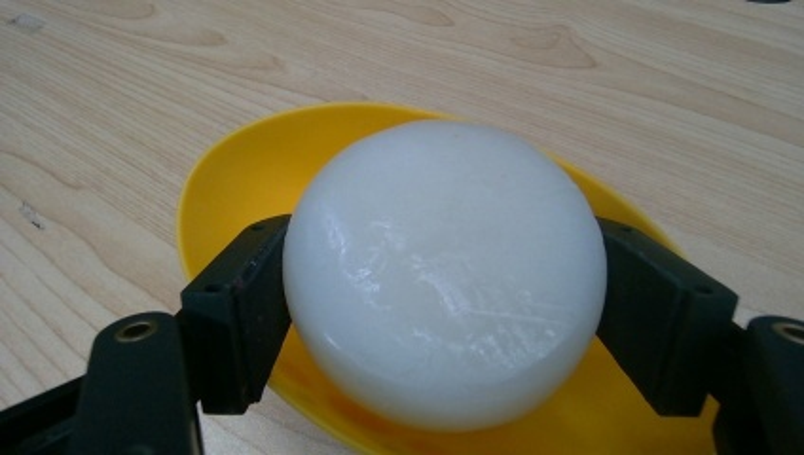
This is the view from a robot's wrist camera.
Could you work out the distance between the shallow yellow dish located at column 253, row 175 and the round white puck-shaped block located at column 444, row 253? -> 6.7 cm.
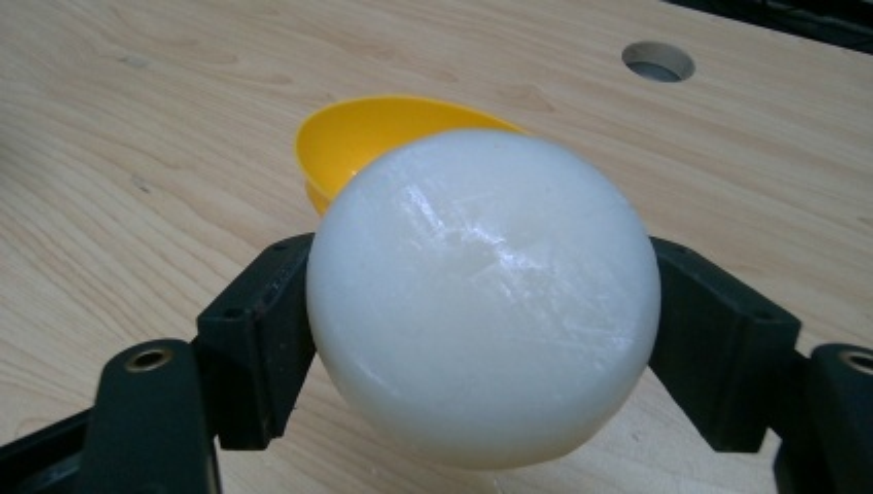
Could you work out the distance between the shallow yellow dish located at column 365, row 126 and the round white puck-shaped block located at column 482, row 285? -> 15.3 cm.
